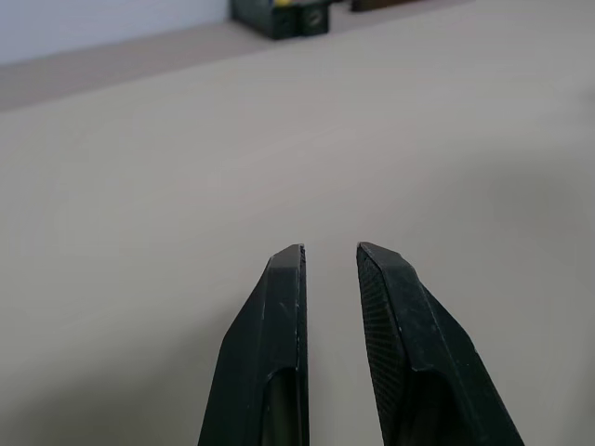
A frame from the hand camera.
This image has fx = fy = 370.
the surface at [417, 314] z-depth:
6.6 cm.
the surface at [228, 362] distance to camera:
6.2 cm.
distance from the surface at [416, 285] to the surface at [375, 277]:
1.0 cm.
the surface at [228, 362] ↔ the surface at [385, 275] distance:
3.5 cm.
